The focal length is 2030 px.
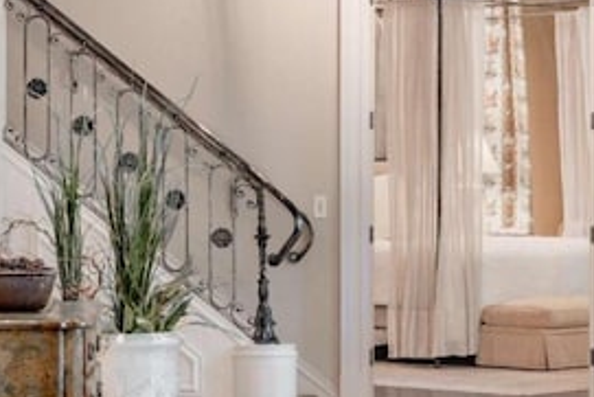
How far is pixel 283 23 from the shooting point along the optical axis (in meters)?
9.34

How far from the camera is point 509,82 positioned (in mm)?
13628

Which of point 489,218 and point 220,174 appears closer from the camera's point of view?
point 220,174

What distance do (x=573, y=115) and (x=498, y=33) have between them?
74cm

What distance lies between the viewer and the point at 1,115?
8.62 metres

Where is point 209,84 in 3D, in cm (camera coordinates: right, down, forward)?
(-40, -52, 933)

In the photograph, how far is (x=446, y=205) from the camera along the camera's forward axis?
1212 centimetres

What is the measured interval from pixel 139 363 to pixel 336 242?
5.95 feet

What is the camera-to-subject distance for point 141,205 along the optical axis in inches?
311

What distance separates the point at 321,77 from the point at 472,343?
3431mm

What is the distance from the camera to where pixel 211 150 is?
906 centimetres

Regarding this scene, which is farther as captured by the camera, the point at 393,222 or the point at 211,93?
the point at 393,222

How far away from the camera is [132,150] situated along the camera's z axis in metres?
9.26

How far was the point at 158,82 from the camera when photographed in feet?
30.5

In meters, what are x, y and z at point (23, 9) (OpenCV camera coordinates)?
(-1.24, -0.85, 9.16)

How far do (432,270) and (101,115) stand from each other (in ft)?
11.7

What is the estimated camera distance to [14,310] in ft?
19.9

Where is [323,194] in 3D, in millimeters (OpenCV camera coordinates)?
(122, -20, 9415)

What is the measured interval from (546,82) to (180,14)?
4969 mm

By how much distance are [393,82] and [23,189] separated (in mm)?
4167

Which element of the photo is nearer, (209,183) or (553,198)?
(209,183)
